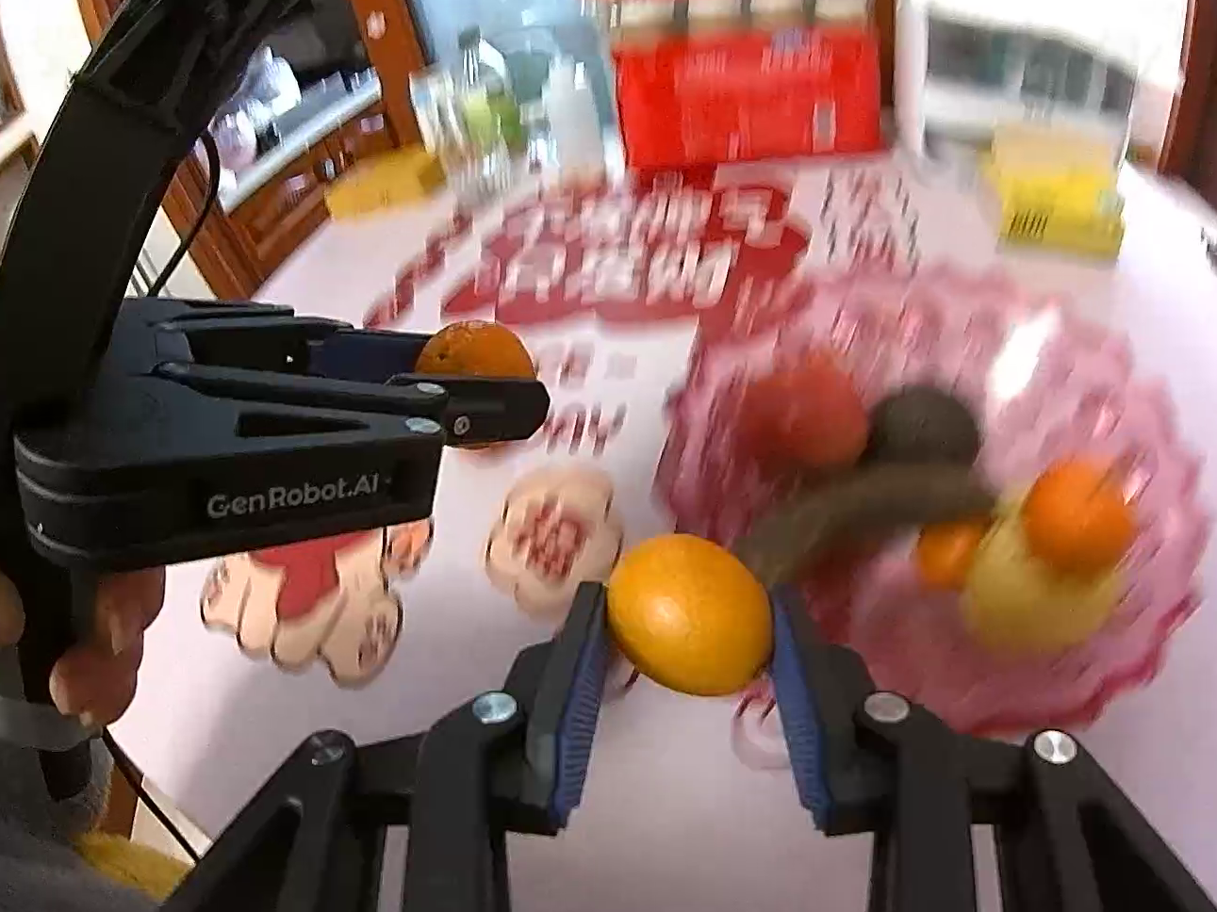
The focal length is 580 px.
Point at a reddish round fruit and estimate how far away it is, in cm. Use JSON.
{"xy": [803, 414], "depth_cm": 24.2}
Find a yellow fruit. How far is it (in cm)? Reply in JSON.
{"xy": [687, 609], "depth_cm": 10.2}
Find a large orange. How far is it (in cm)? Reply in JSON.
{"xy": [1075, 515], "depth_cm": 16.0}
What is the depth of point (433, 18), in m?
0.607
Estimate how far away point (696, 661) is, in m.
0.100
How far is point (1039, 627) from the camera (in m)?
0.178
